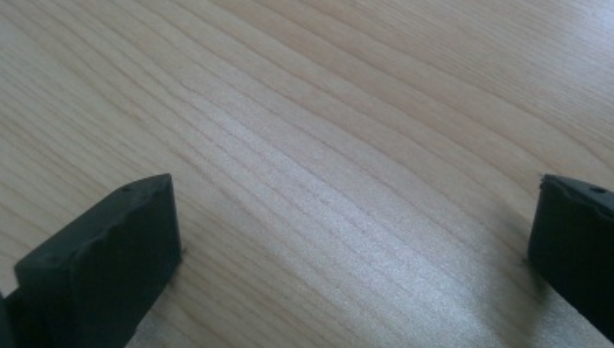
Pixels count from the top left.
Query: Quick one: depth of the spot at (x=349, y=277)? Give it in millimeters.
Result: around 94 millimeters
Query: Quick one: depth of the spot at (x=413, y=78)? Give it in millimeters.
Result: around 122 millimeters
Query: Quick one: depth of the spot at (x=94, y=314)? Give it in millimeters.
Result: around 60 millimeters
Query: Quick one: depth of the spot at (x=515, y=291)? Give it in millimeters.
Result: around 91 millimeters
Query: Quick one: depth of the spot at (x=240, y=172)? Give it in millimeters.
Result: around 109 millimeters
